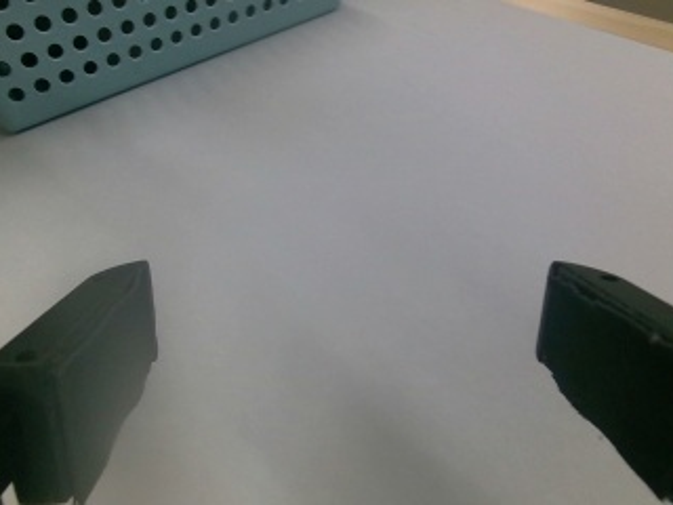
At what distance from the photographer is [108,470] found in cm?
14.3

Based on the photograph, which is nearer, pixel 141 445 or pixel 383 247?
pixel 141 445

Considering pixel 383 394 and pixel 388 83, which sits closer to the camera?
pixel 383 394

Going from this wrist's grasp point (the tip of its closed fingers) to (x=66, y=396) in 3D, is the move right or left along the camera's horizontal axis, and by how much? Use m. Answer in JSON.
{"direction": "left", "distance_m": 0.039}

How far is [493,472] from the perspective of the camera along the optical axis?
0.478 ft

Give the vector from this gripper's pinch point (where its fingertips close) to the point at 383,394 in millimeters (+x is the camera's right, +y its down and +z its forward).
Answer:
(15, 44, 49)

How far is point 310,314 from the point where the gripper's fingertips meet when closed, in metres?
0.074

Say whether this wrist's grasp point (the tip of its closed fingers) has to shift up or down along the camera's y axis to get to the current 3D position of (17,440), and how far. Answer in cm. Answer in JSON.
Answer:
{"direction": "down", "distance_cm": 1.9}

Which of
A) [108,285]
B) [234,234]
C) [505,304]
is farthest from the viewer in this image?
[234,234]

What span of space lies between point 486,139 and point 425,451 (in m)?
0.176

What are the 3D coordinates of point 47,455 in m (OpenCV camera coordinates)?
(-0.039, 0.028, 0.059)

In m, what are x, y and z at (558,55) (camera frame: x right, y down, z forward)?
(0.151, -0.135, 0.321)

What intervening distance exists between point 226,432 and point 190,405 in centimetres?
1.7

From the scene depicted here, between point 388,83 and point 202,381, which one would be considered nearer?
point 202,381

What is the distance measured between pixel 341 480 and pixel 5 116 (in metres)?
0.271

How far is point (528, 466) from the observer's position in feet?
0.482

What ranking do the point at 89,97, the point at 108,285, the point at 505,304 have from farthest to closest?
the point at 89,97, the point at 505,304, the point at 108,285

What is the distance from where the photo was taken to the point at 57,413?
59 mm

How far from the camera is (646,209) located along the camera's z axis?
22.3cm

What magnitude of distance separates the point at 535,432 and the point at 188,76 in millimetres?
291

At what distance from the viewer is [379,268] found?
199 millimetres

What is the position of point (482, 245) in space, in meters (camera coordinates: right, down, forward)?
(0.065, -0.003, 0.208)

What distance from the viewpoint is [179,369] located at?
16.7cm

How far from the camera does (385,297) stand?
189 millimetres

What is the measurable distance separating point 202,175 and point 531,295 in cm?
16.9

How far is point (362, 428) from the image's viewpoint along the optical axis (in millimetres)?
154

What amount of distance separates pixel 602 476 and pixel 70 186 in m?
0.263
